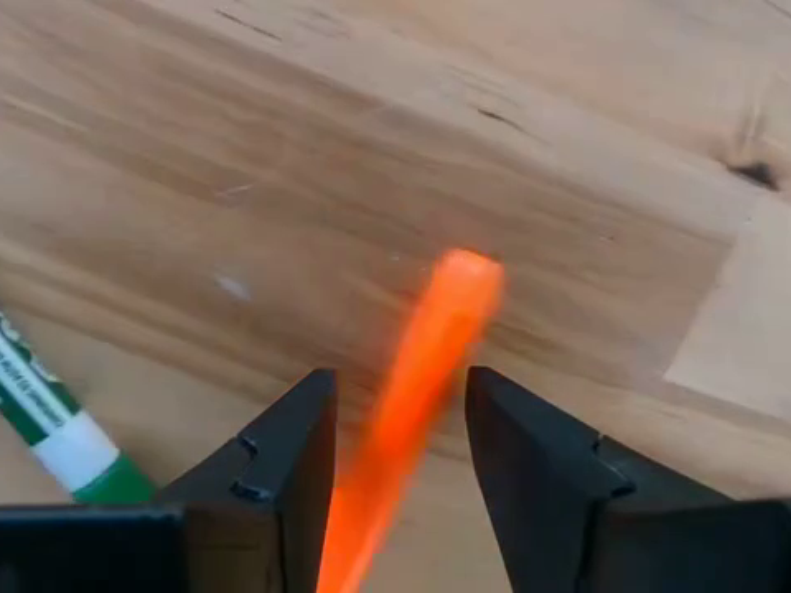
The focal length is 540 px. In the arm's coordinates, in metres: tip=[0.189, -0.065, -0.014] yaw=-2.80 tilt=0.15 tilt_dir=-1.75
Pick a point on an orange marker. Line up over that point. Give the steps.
Orange marker: pixel (416, 387)
Going straight down, the gripper lands at: (405, 384)
Gap right in the image ≈ 0.002 m
Gap up in the image ≈ -0.001 m
Image right, in the arm's axes = (cos(yaw), sin(yaw)) = (cos(-2.80), sin(-2.80)) = (-0.942, -0.335)
Image up, in the arm's axes = (-sin(yaw), cos(yaw)) = (0.335, -0.942)
Move = gap right · image right + gap up · image up = 0.002 · (-0.942, -0.335) + (-0.001) · (0.335, -0.942) = (-0.002, 0.000) m
New position = tip + move = (0.189, -0.065) + (-0.002, 0.000) = (0.187, -0.065) m
Length of the move = √((-0.002)² + 0.000²) = 0.002 m
Lined up to begin with (within 0.02 m)? 0.002 < 0.02, so yes
